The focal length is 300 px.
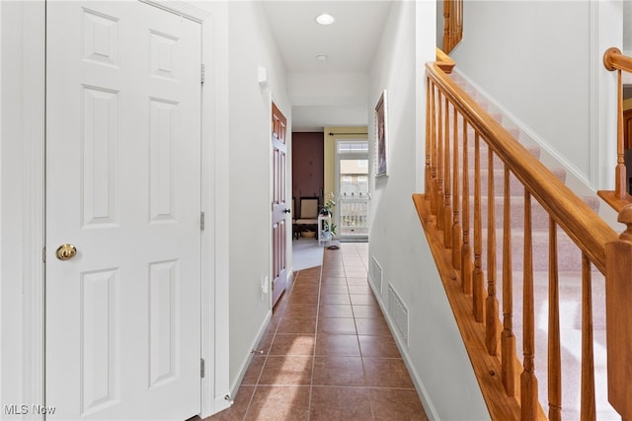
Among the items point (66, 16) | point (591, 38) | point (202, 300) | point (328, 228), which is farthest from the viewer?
point (328, 228)

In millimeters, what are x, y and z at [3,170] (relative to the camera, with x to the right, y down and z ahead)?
(-1068, -138, 1017)

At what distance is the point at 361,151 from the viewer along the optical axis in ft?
25.1

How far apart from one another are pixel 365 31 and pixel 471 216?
2.18 metres

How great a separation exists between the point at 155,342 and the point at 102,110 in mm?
1049

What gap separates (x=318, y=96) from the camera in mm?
3980

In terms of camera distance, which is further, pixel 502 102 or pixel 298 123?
pixel 298 123

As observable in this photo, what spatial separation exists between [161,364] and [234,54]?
170cm

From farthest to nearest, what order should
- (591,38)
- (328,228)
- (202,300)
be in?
(328,228)
(591,38)
(202,300)

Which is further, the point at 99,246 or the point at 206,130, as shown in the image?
the point at 206,130

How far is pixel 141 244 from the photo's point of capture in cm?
134

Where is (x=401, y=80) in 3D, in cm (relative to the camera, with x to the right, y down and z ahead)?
(62, -95, 217)

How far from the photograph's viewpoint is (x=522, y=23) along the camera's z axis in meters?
2.41

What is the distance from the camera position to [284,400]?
163 cm

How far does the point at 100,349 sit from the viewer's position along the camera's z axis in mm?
1246

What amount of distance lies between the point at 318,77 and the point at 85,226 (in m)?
3.45

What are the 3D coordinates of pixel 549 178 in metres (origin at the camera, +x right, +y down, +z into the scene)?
(0.60, -0.08, 0.77)

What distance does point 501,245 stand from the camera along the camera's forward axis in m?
1.55

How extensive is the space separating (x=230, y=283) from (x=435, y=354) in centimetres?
113

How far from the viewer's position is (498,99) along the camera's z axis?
2760mm

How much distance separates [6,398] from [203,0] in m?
1.84

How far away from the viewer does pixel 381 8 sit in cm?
253
